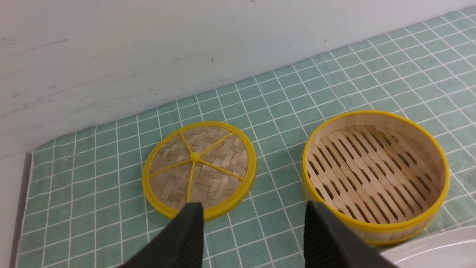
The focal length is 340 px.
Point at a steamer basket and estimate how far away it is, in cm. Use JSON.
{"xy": [375, 223], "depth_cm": 52.5}
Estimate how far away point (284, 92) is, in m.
0.78
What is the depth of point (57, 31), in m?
0.61
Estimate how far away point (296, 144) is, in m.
0.69
